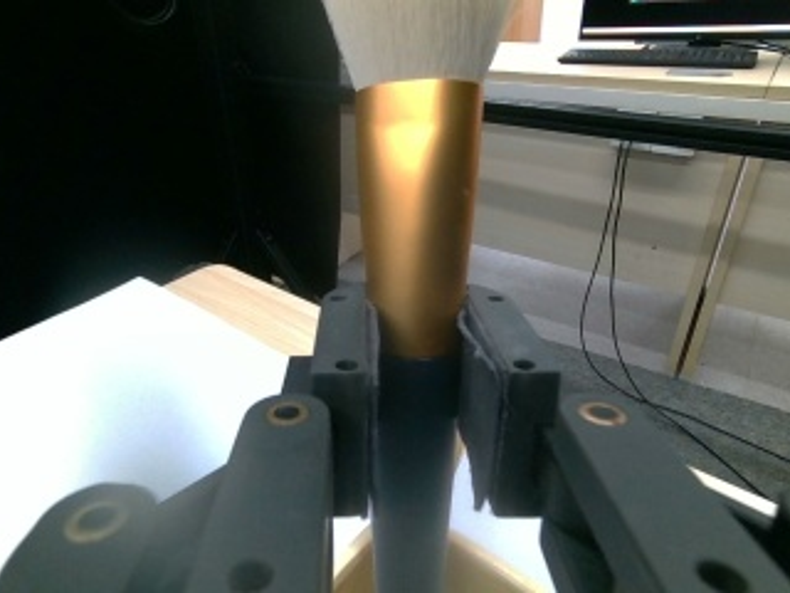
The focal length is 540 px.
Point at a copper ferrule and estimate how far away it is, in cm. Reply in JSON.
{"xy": [418, 114], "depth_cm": 8.0}
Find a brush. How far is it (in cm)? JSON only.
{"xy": [418, 43], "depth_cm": 7.6}
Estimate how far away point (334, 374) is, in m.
0.073
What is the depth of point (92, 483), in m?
0.364
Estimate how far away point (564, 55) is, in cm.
137.3
